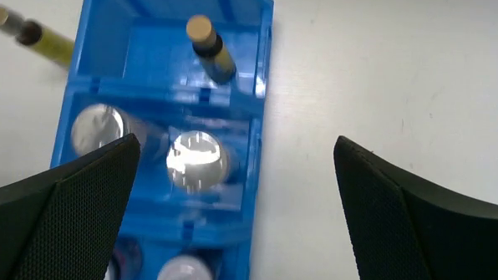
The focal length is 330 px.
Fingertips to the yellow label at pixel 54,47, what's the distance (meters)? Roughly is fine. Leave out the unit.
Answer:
0.40
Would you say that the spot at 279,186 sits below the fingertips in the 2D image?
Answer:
yes
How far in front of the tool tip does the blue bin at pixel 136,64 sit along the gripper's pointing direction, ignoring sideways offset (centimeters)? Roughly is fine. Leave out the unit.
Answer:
29
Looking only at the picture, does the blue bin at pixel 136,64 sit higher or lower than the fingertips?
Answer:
higher
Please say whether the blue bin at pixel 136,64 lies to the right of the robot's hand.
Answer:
no
